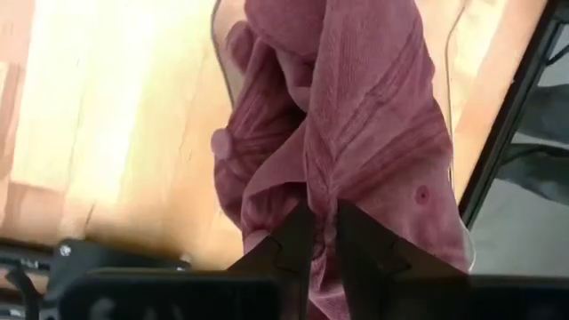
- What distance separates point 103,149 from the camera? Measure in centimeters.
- 27.6 cm
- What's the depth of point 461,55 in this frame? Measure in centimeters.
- 31.7 cm
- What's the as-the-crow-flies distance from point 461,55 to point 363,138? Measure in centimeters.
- 29.1 cm
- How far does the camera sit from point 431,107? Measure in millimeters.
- 123 mm
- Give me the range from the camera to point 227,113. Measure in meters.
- 0.288 m
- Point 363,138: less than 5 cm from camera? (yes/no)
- no
